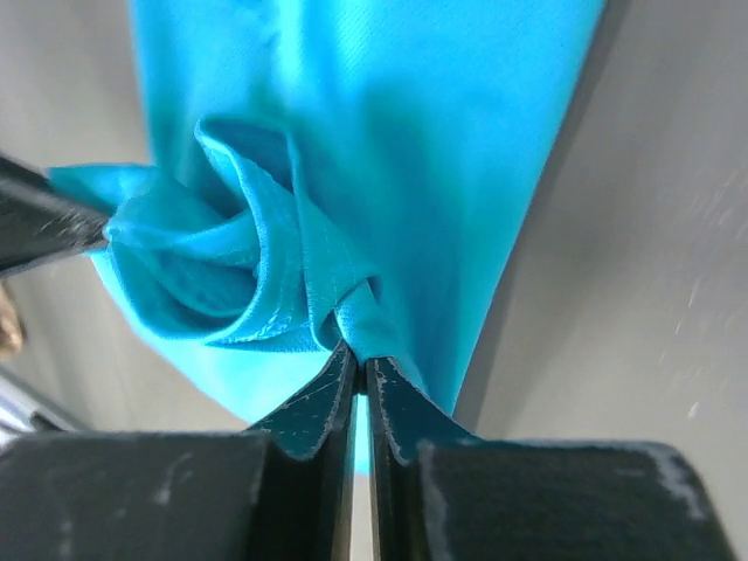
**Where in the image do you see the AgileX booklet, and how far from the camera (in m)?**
can't see any AgileX booklet

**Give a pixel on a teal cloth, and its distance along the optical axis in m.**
(x=409, y=140), 0.163 m

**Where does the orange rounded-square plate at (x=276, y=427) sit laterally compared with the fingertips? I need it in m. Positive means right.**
not found

